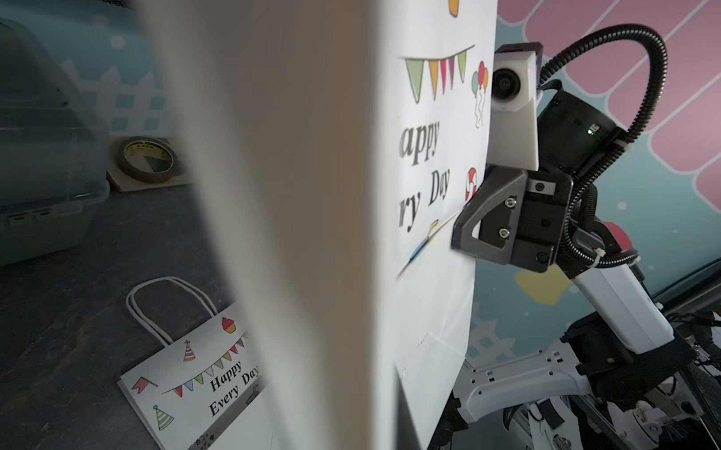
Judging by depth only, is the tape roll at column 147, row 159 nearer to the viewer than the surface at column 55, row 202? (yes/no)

no

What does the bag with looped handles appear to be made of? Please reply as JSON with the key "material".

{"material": "paper"}

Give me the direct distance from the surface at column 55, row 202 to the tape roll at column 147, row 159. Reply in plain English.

Close to 297 mm.

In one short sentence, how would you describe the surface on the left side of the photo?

It is a dark grey tabletop.

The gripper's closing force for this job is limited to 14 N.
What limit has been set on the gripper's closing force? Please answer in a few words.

14 N

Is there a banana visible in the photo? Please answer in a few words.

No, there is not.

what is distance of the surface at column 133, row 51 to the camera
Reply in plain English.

Around 518 mm.

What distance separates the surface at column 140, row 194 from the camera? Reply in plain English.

Its depth is about 569 mm.

